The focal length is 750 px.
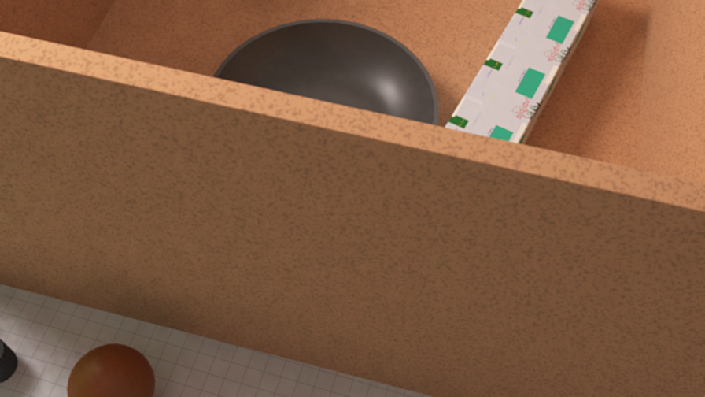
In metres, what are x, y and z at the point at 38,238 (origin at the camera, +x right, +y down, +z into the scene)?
(-0.150, 0.019, 0.359)

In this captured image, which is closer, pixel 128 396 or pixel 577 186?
pixel 577 186

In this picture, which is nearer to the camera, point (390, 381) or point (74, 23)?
point (390, 381)

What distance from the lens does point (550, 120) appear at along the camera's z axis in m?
0.499

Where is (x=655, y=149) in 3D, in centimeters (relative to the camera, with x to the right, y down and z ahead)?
(17.9, -2.9, 44.4)

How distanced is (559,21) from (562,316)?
10.71 inches

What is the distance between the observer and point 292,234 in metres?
0.287

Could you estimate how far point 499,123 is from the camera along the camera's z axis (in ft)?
1.484

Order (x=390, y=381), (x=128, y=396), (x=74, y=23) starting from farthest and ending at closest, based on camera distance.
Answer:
(x=74, y=23)
(x=390, y=381)
(x=128, y=396)

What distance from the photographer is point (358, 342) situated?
1.198 ft

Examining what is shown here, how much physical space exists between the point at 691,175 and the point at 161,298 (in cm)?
27.2

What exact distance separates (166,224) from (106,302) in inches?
5.07

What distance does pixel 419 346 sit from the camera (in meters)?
0.349

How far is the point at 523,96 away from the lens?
463mm

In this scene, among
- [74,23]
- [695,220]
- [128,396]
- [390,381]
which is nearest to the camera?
[695,220]

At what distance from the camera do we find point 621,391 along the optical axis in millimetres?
333

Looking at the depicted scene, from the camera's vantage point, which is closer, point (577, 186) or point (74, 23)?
point (577, 186)

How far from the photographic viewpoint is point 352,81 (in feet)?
1.664

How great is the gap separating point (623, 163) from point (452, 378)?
20.0 cm

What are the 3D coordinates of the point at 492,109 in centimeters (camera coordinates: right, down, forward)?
(8.5, -5.4, 45.8)

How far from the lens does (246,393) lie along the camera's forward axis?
1.324 feet

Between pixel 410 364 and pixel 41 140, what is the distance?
0.660ft
